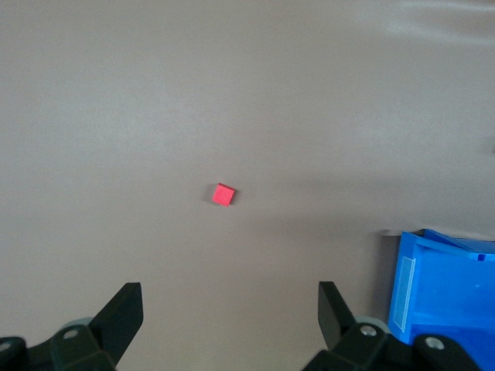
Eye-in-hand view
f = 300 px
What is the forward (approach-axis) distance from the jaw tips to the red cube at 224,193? 440 mm
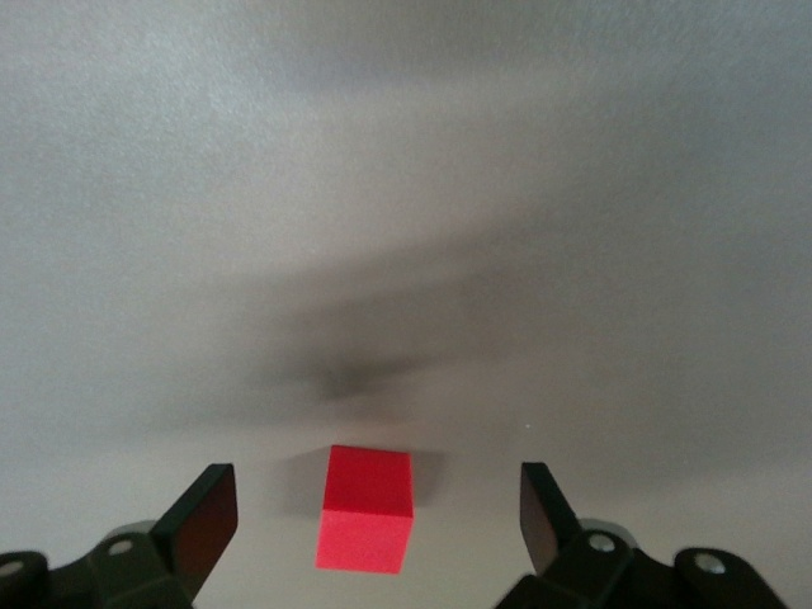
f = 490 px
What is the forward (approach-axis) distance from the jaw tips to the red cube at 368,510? 19 mm
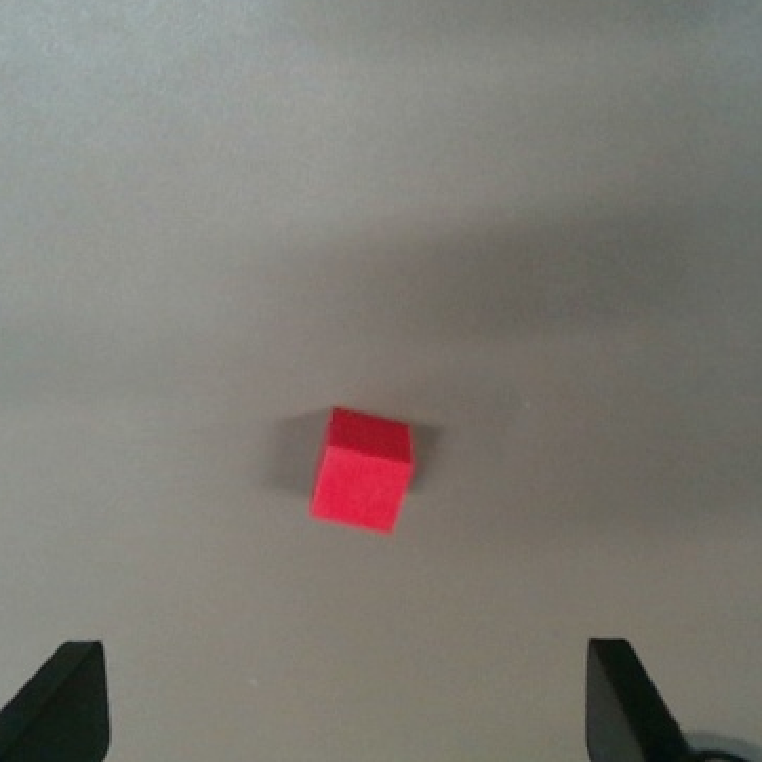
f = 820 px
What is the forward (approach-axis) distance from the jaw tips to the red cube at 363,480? 166 mm
